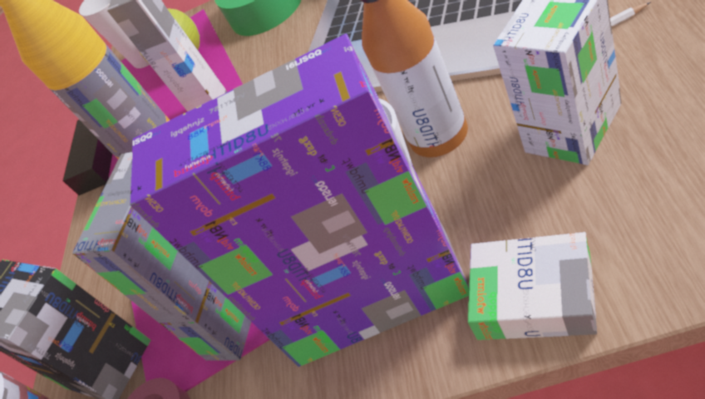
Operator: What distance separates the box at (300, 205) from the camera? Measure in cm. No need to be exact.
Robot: ~41 centimetres
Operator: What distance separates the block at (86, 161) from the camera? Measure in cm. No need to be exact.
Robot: ~81 centimetres
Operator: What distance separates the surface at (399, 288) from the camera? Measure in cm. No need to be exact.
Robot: ~50 centimetres
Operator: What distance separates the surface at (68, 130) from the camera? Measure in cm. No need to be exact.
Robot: ~229 centimetres
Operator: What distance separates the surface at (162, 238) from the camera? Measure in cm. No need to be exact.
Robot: ~50 centimetres
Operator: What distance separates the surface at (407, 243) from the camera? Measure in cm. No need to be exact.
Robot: ~46 centimetres
